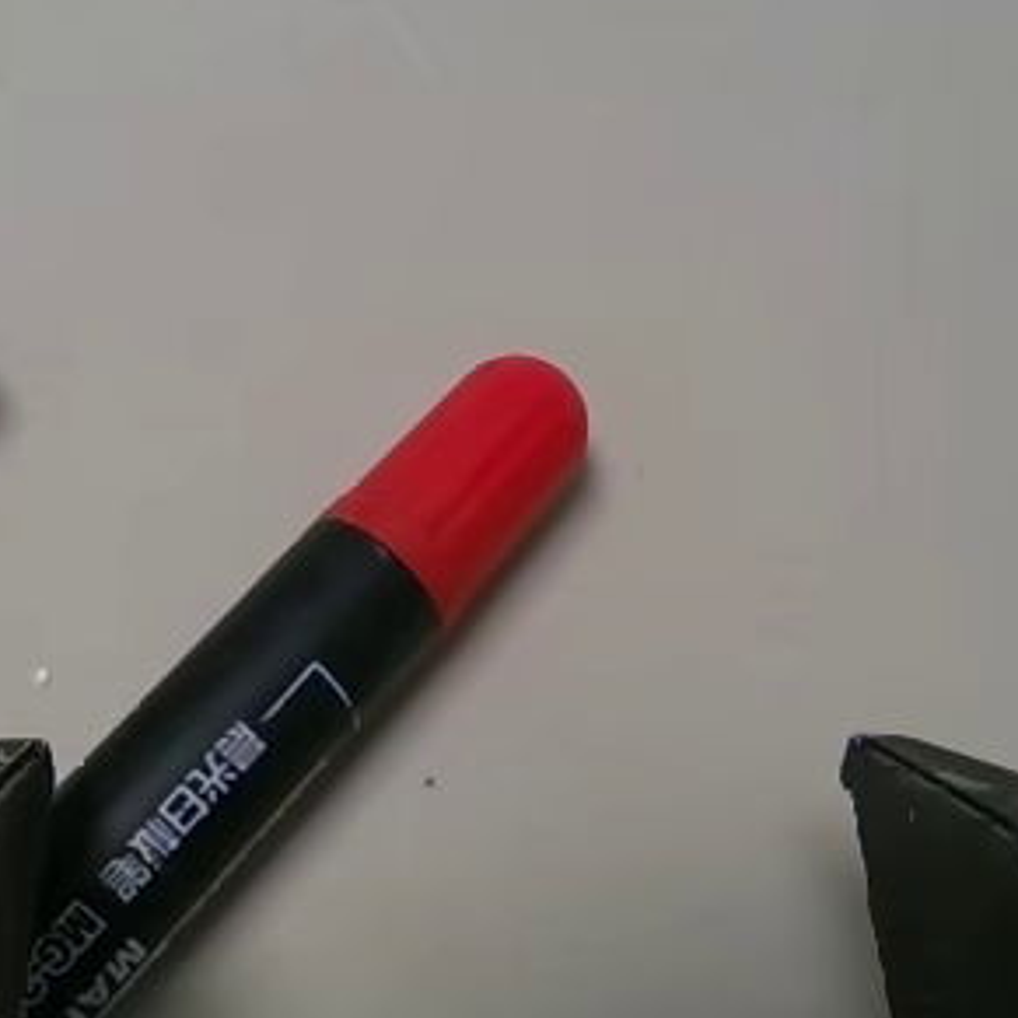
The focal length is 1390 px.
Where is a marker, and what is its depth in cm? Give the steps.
Pixel: (243, 725)
Edge pixels: (191, 654), (321, 771)
Size in the image = sqrt((321 - 191)**2 + (771 - 654)**2) = 175 px
Real size ~ 1.7 cm
Distance = focal length * real size / size in the image = 1390 * 1.7 / 175 = 13.5 cm
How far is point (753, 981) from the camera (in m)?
0.144
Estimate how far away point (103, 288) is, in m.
0.162
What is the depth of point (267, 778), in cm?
13.3
